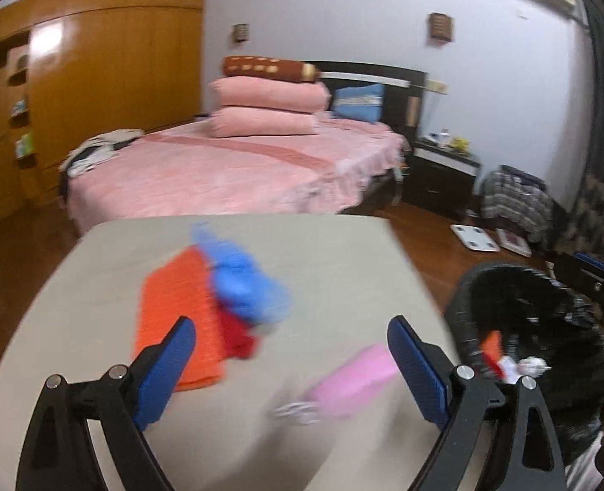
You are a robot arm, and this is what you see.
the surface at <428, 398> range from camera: 68 mm
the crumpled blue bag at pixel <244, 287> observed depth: 227 mm
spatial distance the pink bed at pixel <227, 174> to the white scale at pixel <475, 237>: 1555 mm
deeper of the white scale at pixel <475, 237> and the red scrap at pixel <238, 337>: the white scale
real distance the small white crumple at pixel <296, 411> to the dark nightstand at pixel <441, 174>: 1804 mm
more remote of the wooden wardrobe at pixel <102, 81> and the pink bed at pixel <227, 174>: the wooden wardrobe
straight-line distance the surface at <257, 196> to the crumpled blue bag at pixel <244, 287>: 479 mm
